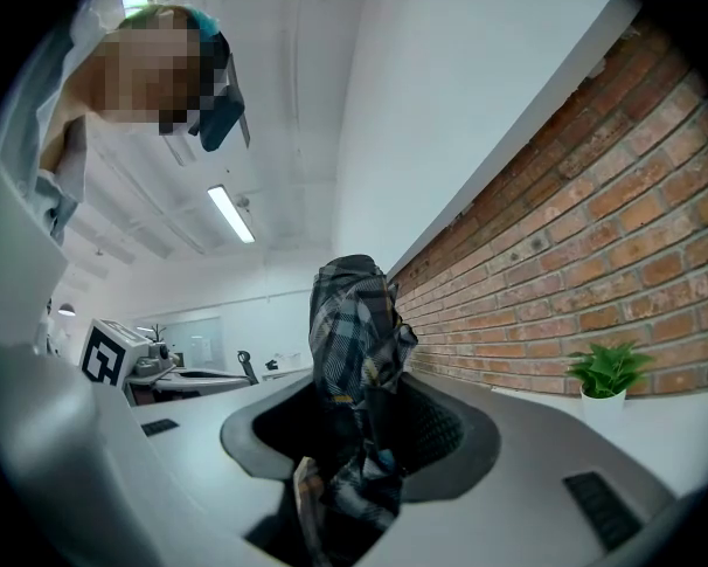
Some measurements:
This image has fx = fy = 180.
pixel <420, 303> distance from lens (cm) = 102.9
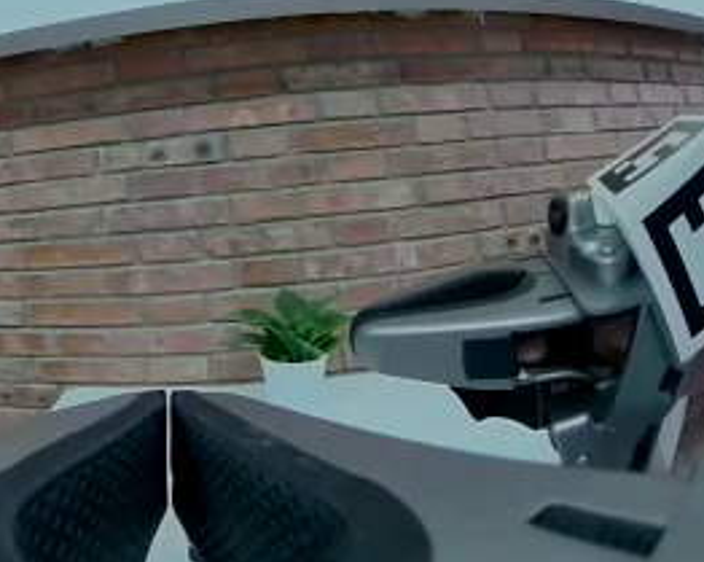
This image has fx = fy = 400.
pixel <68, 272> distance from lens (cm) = 63.4
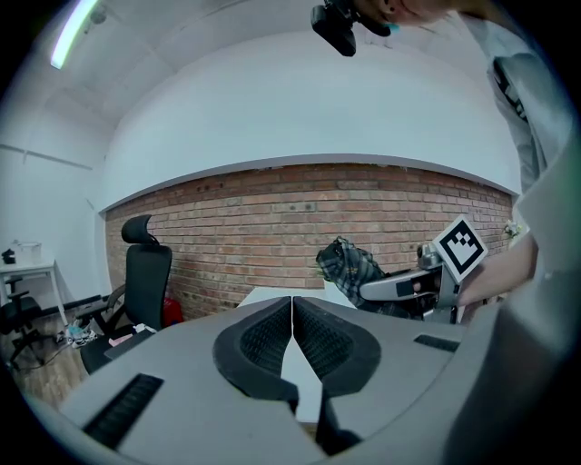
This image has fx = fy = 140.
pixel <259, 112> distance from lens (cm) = 61.9
